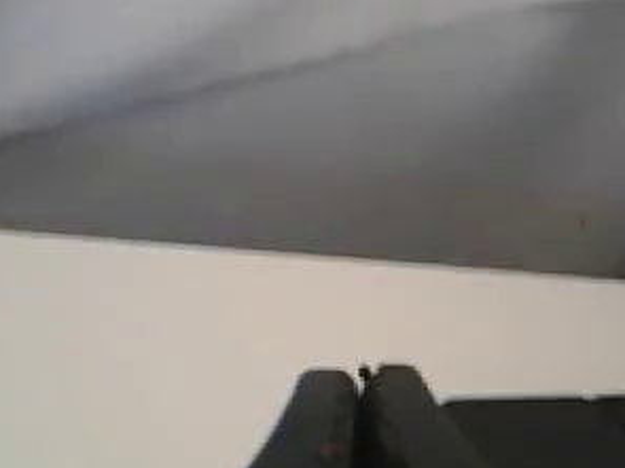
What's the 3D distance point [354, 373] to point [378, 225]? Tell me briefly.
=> The distance is about 45.3 centimeters.
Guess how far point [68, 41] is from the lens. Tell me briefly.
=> About 89.9 centimeters from the camera.
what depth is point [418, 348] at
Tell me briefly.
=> The depth is 71.1 centimeters.
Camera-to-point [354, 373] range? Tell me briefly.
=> About 67.0 centimeters from the camera.
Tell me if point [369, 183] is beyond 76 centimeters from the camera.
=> Yes
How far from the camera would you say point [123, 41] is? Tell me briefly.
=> Somewhere near 91.3 centimeters.
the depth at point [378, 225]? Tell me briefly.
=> The depth is 111.0 centimeters.
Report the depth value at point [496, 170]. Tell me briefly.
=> Approximately 109.7 centimeters.
